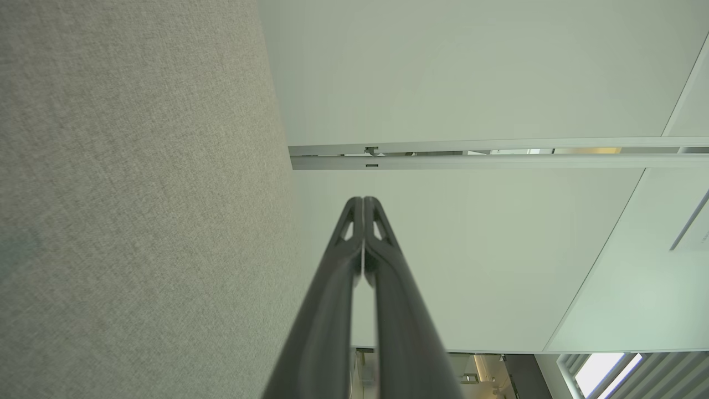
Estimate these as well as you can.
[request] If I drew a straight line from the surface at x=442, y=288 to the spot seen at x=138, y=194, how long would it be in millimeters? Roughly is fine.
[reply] 1040 millimetres
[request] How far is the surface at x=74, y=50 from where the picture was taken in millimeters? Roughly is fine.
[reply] It's 127 millimetres away.
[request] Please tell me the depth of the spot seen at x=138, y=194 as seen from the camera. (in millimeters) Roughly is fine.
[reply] It's roughly 164 millimetres from the lens.
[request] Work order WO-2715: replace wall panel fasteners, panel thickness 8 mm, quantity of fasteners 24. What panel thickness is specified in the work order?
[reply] 8 mm
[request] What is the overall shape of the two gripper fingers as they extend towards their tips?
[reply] Long and tapered
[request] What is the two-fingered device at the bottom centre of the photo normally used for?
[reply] It is normally used for grasping and holding objects.
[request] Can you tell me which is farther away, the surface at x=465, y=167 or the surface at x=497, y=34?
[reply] That's the surface at x=465, y=167.
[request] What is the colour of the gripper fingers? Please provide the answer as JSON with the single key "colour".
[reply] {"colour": "grey"}
